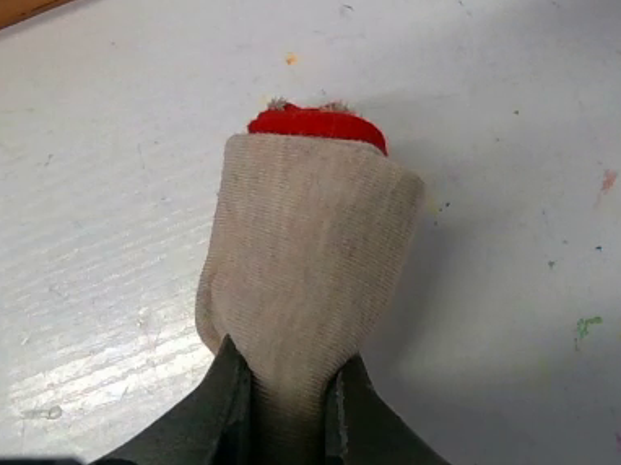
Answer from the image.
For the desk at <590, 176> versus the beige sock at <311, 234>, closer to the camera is the beige sock.
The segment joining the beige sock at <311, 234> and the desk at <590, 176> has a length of 89 mm.
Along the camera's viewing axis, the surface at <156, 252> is 177 mm out.
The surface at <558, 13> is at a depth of 179 mm.
